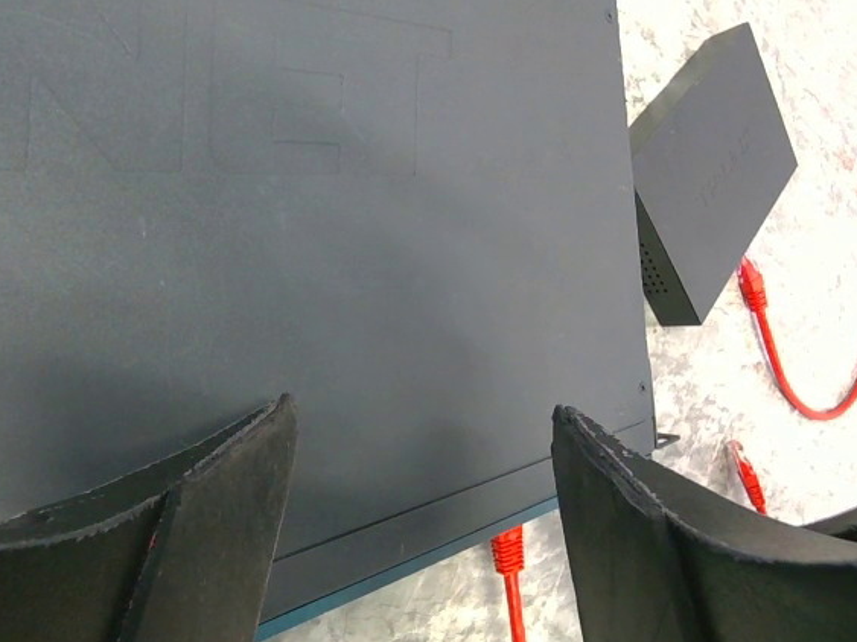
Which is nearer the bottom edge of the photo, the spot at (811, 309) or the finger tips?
The finger tips.
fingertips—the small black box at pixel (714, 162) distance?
26.0 cm.
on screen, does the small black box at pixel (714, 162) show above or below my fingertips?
Above.
